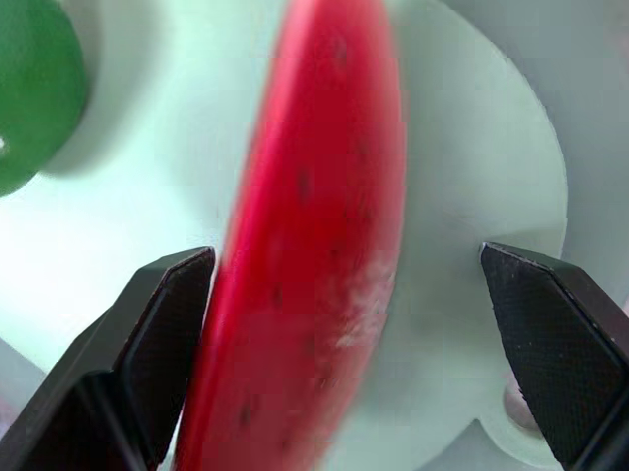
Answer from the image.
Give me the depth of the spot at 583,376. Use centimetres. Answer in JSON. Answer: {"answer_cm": 6.4}
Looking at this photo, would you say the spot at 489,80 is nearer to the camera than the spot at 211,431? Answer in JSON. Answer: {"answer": false}
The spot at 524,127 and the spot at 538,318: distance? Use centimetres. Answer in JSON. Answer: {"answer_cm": 5.0}
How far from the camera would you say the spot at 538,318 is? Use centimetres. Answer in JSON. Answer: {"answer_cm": 7.6}
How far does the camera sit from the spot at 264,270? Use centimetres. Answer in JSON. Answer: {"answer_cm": 7.0}
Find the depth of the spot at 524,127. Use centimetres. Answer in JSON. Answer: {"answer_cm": 9.8}
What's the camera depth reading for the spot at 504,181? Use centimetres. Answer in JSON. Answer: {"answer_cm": 10.1}
